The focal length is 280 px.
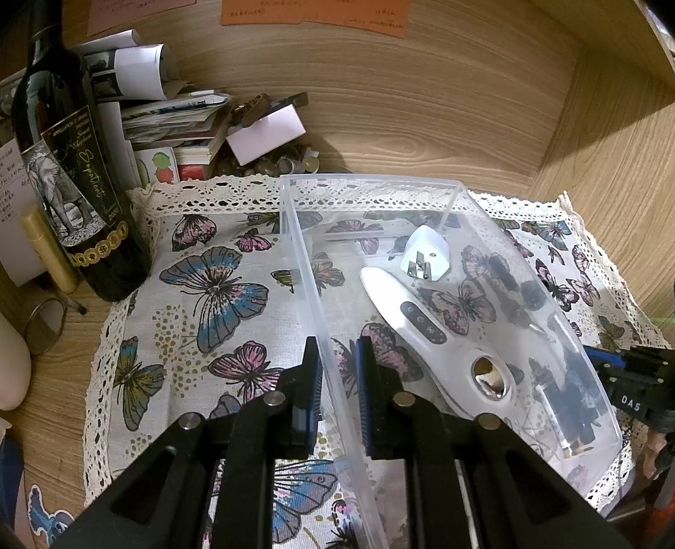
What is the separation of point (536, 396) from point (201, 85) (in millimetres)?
452

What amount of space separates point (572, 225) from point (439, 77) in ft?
1.024

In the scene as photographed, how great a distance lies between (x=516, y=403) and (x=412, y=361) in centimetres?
9.7

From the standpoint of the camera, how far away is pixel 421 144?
0.345 m

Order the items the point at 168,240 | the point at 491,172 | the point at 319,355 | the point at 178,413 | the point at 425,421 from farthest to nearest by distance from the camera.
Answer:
the point at 491,172 > the point at 168,240 > the point at 178,413 > the point at 319,355 > the point at 425,421

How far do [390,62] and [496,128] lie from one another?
0.198m

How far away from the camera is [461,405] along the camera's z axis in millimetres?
137

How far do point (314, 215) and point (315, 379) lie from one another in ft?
0.530

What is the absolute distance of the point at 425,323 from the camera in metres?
0.183

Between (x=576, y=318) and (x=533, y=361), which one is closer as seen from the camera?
(x=533, y=361)

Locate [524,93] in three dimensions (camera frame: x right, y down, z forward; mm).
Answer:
(285, -276, 282)

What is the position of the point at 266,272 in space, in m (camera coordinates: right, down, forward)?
(-0.059, -0.002, 0.225)

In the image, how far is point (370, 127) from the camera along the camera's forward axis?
319 millimetres

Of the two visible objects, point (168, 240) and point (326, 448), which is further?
point (168, 240)

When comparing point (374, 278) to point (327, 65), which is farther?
point (327, 65)

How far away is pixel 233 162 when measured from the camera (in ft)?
0.813

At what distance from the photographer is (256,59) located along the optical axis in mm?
228

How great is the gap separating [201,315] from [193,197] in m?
0.111

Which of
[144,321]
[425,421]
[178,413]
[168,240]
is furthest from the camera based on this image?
[168,240]

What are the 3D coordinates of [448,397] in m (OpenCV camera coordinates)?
(0.068, 0.076, 0.149)

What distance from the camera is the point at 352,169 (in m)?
0.359

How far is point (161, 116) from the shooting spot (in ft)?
0.533

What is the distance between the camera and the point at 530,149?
359 mm
